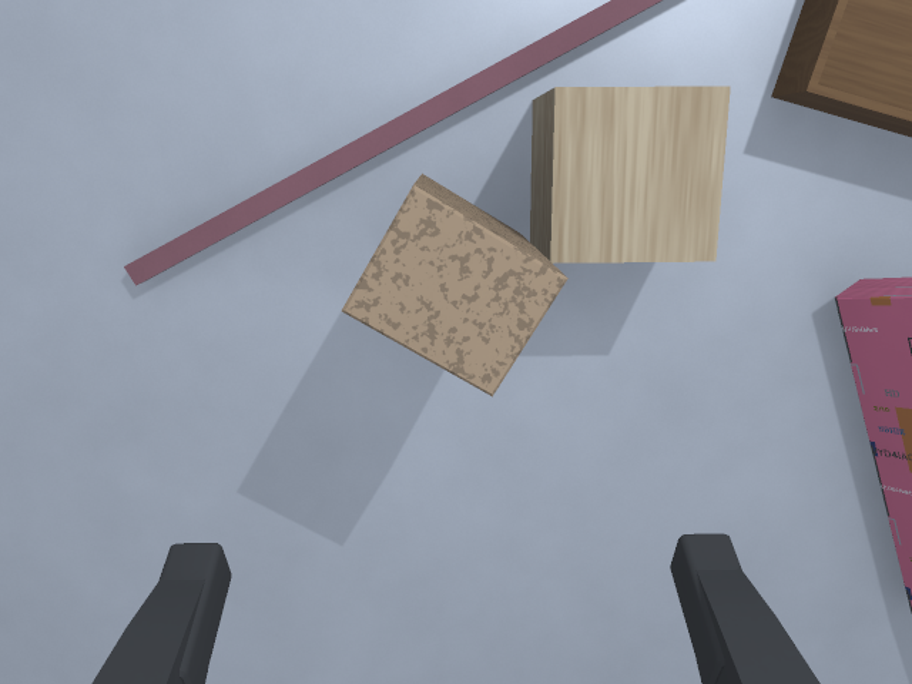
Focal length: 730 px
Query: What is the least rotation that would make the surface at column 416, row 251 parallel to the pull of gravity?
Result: 90 deg.
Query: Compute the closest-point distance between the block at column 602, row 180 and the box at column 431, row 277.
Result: 0.4 centimeters.
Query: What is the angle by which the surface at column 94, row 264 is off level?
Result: 0 deg.
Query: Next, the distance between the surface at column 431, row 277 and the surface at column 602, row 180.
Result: 8.0 centimeters.
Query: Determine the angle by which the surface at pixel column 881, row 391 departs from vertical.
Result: 31 deg.
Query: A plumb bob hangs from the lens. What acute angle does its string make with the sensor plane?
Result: 75 deg.
